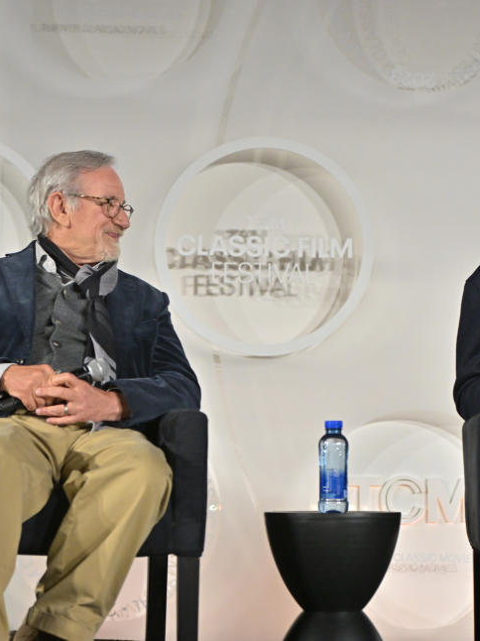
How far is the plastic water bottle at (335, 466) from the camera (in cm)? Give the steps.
Edge pixels: (333, 420), (332, 513)
Physical span ≈ 27.8 cm
Span in the image = sqrt((333 - 332)^2 + (513 - 420)^2) = 93 px
Focal length ≈ 2310 px
Distance = focal length * physical span / span in the image = 2310 * 27.8 / 93 = 690.5 cm
